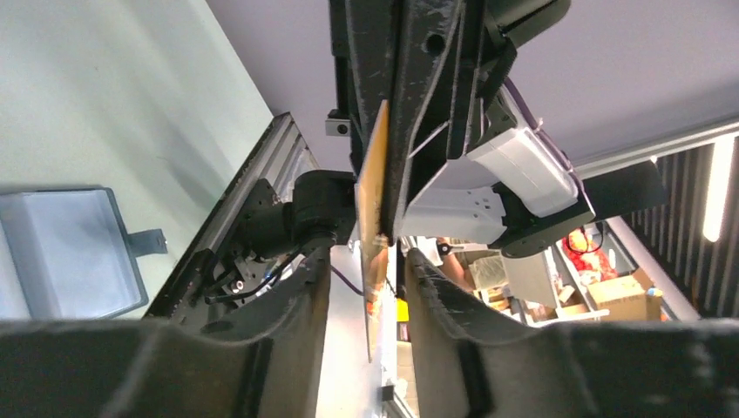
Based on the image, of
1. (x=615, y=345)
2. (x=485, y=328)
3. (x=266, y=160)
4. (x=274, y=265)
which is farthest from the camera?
(x=266, y=160)

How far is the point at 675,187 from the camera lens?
3424 mm

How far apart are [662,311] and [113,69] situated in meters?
4.553

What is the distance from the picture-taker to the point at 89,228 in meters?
0.288

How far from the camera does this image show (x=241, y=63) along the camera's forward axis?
64.9cm

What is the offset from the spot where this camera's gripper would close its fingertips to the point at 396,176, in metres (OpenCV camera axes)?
(0.011, -0.032, -0.007)

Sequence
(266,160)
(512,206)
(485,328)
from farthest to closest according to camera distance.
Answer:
(266,160), (512,206), (485,328)

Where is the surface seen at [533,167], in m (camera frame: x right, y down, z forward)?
(0.160, -0.042, 0.371)

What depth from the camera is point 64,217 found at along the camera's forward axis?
0.274 metres

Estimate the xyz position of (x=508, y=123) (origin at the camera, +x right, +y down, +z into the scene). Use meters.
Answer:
(0.115, -0.073, 0.315)

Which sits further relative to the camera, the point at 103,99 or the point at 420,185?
the point at 103,99

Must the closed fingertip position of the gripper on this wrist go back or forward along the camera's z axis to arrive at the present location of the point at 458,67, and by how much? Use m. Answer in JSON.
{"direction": "forward", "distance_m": 0.033}

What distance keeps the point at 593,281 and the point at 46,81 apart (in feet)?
15.058

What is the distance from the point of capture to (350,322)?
0.711 meters

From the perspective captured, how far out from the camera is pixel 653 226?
399.7cm

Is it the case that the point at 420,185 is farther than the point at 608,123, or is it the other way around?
the point at 608,123

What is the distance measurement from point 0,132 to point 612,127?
2.734 ft

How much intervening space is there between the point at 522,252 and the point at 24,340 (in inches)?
19.75

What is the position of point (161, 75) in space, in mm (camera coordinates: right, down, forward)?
(-239, -152, 421)

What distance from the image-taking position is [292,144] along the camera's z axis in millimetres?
685

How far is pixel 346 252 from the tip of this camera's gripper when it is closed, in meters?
0.615

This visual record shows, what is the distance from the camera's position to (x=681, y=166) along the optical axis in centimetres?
326.8

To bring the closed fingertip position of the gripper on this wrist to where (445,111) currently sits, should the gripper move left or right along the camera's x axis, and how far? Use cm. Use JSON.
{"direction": "right", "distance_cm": 3.8}

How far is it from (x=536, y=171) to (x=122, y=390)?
1.287 feet

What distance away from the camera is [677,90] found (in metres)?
0.643

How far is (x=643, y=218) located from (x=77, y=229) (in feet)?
16.535

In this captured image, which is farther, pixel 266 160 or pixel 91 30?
pixel 266 160
